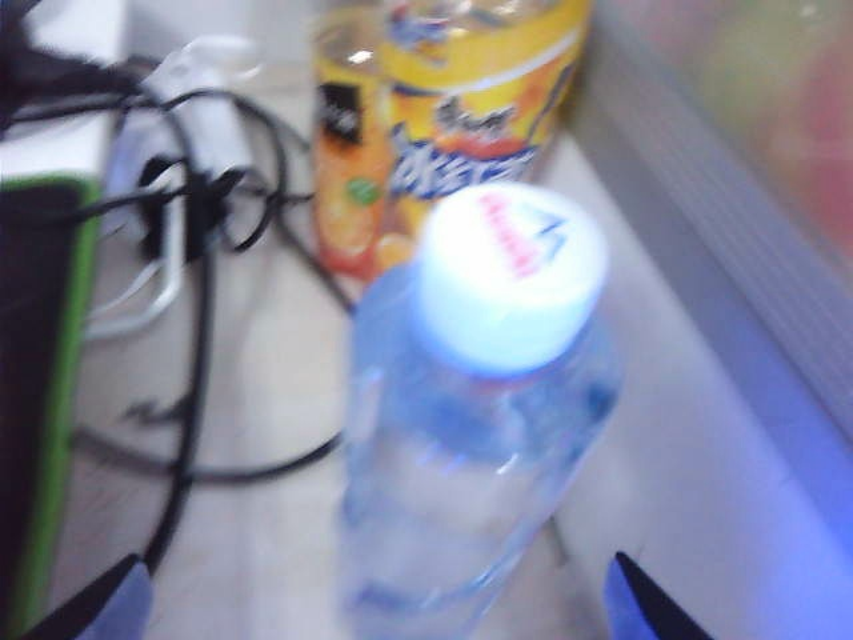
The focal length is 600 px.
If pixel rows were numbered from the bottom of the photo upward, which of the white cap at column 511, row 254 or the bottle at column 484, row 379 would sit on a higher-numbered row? The white cap.
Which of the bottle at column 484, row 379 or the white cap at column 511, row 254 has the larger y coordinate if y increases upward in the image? The white cap.
